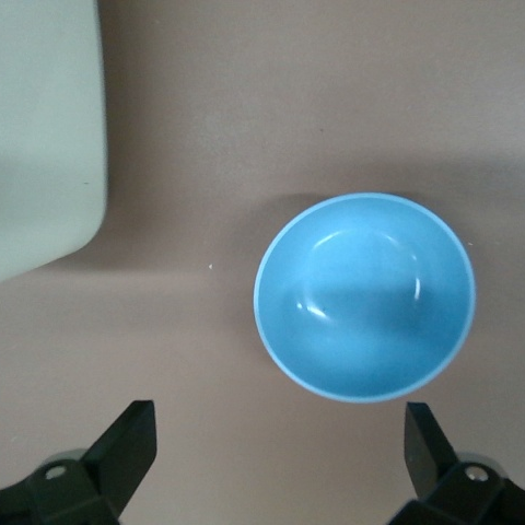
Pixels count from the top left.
From this photo, how wide is the blue bowl? In meters, please.
0.133 metres

